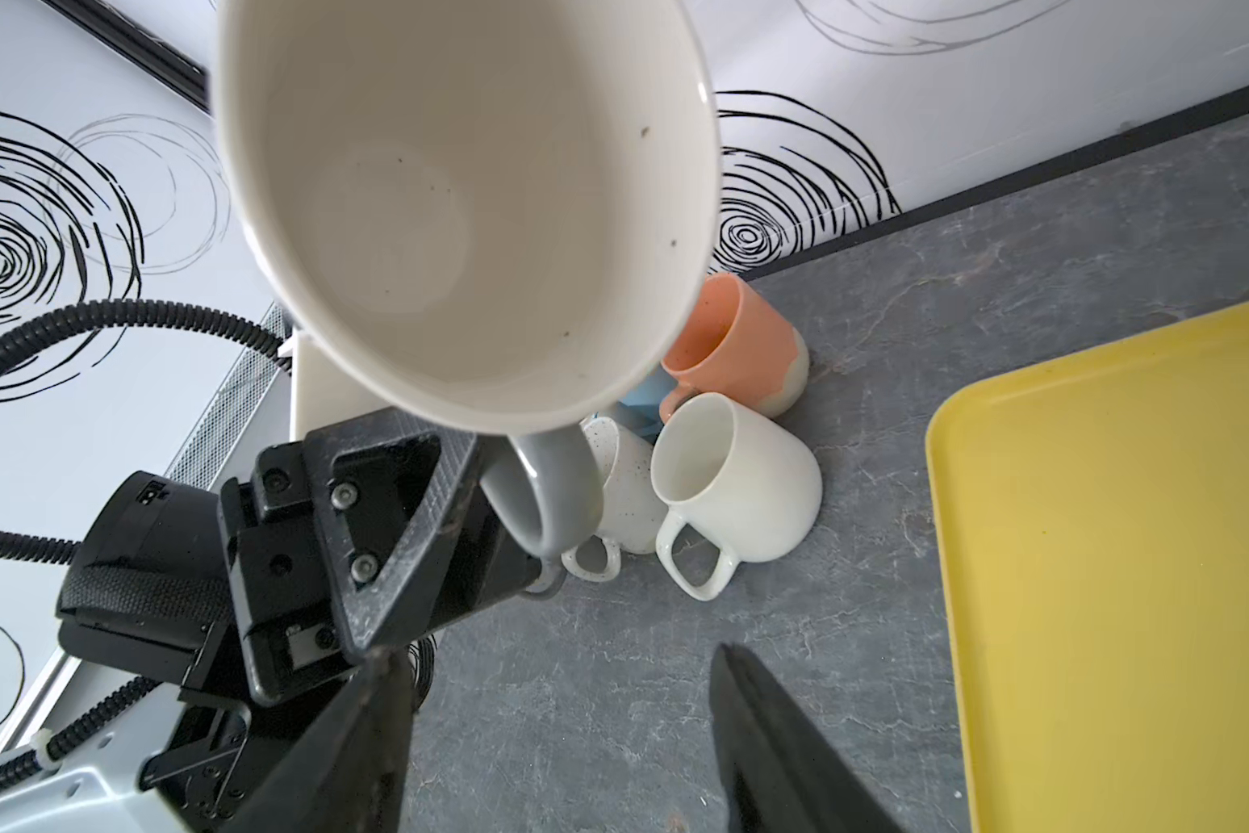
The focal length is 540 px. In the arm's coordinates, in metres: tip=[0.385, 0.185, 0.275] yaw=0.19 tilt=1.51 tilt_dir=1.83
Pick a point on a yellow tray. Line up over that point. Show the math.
Yellow tray: pixel (1139, 472)
Where the gripper would land: below the picture
Error right in the picture ≈ 0.109 m
Error up in the picture ≈ 0.128 m
Picture right, in the arm's axes = (cos(yaw), sin(yaw)) = (cos(0.19), sin(0.19)) = (0.982, 0.189)
Picture up, in the arm's axes = (-sin(yaw), cos(yaw)) = (-0.189, 0.982)
Move = error right * picture right + error up * picture up = 0.109 * (0.982, 0.189) + 0.128 * (-0.189, 0.982) = (0.083, 0.146) m
Target = tip + move = (0.385, 0.185) + (0.083, 0.146) = (0.468, 0.331) m
Distance to move = sqrt(0.083^2 + 0.146^2) = 0.168 m
Lined up before the move (within 0.02 m)? 0.168 >= 0.02, so no
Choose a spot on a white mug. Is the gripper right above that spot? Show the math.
White mug: pixel (623, 455)
Where the gripper would land: below the picture
Error right in the picture ≈ -0.120 m
Error up in the picture ≈ 0.281 m
Picture right, in the arm's axes = (cos(yaw), sin(yaw)) = (cos(0.19), sin(0.19)) = (0.982, 0.189)
Picture up, in the arm's axes = (-sin(yaw), cos(yaw)) = (-0.189, 0.982)
Move = error right * picture right + error up * picture up = -0.120 * (0.982, 0.189) + 0.281 * (-0.189, 0.982) = (-0.171, 0.253) m
Target = tip + move = (0.385, 0.185) + (-0.171, 0.253) = (0.214, 0.438) m
Distance to move = sqrt((-0.171)^2 + 0.253^2) = 0.305 m
Lined up (within 0.02 m)? 0.305 >= 0.02, so no
